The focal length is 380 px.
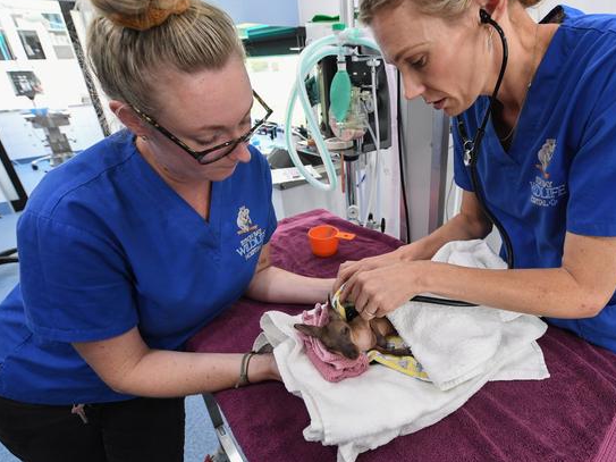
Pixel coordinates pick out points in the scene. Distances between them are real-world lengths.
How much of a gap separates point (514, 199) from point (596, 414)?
0.44 metres

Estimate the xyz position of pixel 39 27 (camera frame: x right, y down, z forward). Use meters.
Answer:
(-3.06, -2.31, 4.57)

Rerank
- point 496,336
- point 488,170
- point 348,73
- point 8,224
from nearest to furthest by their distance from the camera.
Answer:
1. point 496,336
2. point 488,170
3. point 348,73
4. point 8,224

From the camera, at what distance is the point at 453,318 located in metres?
0.77

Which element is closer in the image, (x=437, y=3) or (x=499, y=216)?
(x=437, y=3)

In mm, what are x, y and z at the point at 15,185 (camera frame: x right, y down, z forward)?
(-3341, -513, 4550)

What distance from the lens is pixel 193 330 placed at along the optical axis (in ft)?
3.29

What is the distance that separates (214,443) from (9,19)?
16.7 feet

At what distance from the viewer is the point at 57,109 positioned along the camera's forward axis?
194 inches

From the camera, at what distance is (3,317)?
95cm

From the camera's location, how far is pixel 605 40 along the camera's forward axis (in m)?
0.62

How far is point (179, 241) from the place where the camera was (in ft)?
2.76

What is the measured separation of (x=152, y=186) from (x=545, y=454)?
88cm

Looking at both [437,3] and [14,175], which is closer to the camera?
[437,3]

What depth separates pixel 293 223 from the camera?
157 cm

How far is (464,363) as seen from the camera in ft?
2.24

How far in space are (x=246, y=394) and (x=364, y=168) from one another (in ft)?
3.76

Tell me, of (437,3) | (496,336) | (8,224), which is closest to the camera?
(437,3)

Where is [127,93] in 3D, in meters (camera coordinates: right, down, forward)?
(-0.32, -0.25, 0.71)

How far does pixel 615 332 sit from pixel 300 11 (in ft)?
10.4

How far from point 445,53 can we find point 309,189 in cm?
155

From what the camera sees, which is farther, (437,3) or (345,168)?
(345,168)

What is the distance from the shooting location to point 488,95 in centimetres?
81
